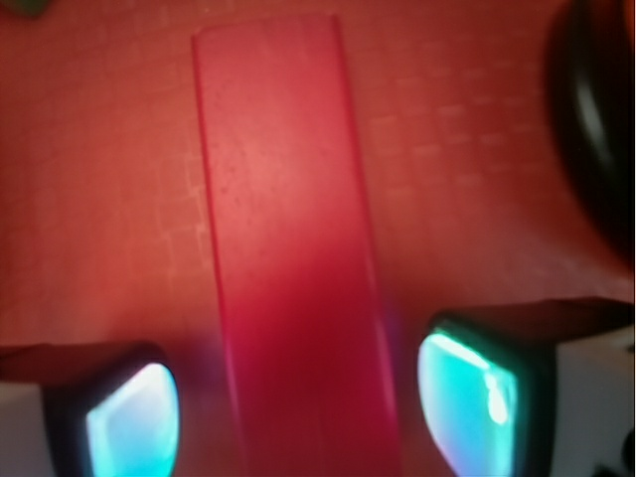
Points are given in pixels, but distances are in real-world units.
The distance from pixel (95, 211) to pixel (111, 210) is 5 mm.
The straight-line distance between pixel (112, 212) and pixel (48, 170) is 26 mm.
The camera is separated from pixel (111, 210) by 90 mm.
Pixel (112, 212) lies at roughly 90 mm from the camera.
The distance from the camera to pixel (48, 170) is 92 mm.
Seen from the camera, pixel (95, 211) lies at a depth of 91 mm.
